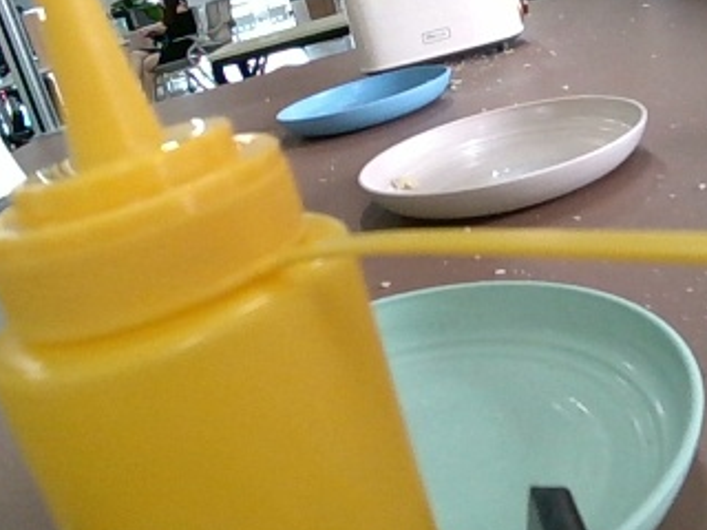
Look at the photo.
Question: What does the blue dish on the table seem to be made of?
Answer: Probably plastic

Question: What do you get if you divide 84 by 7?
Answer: 12

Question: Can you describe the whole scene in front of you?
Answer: I see a brown table scattered with crumbs, holding a yellow squeeze bottle up close and pale green, pinkish-white and blue dishes. A white appliance stands at the far side of the table. Behind it is a bright room with another table, chairs and a seated person.

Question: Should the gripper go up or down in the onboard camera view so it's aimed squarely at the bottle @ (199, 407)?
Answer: Up.

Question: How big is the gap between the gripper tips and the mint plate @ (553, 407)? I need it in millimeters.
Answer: 148 millimeters.

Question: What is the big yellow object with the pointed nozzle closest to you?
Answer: A squeeze bottle

